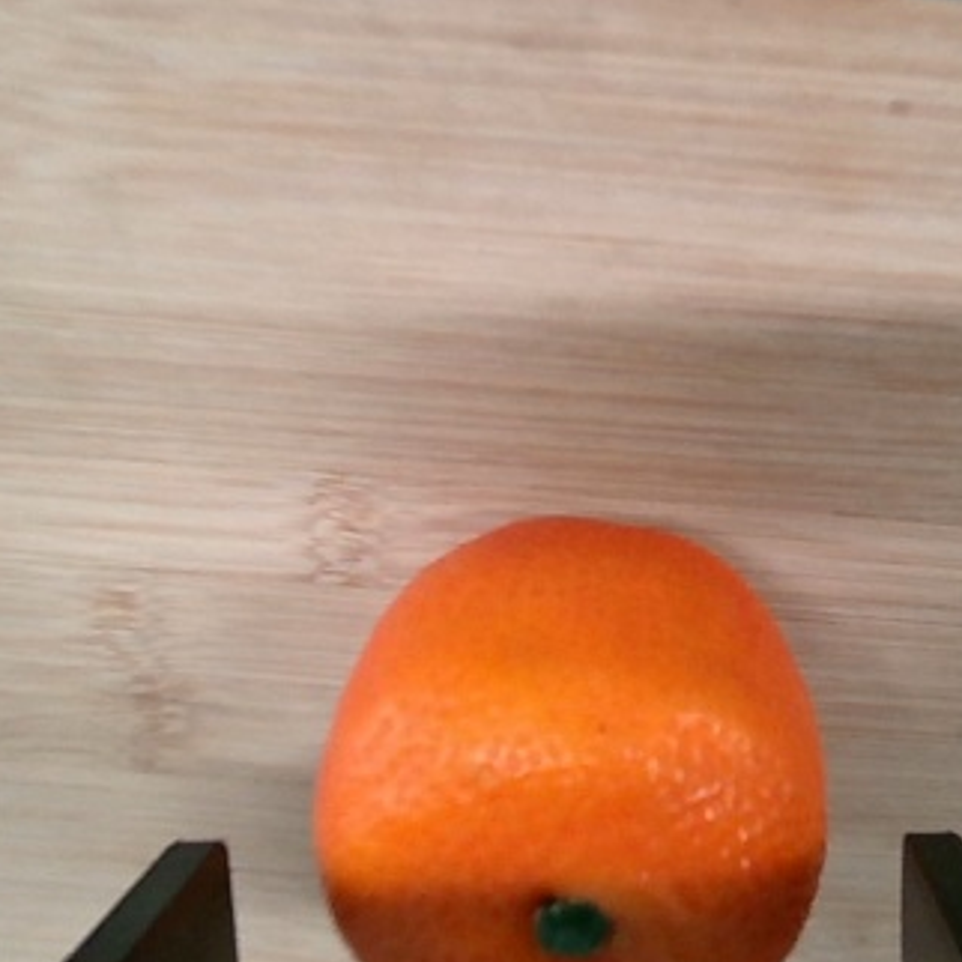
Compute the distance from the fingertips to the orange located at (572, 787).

4.4 centimeters

